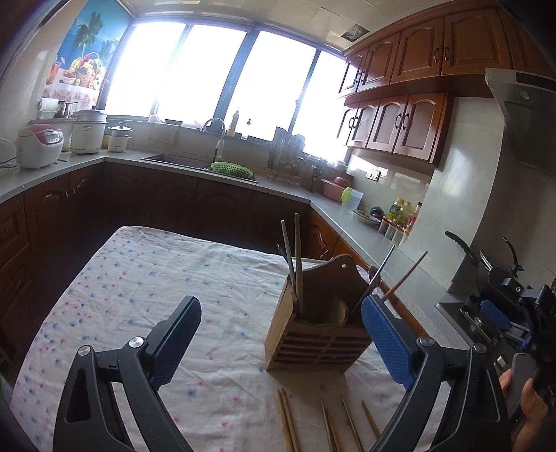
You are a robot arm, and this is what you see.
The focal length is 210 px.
Comparing pixel (310, 274) with pixel (248, 102), the nearer to the camera is pixel (310, 274).
The depth offset of pixel (160, 106) relative to pixel (355, 367) is 116.3 cm.
The estimated depth of pixel (302, 193) from the camera is 152.0 cm.
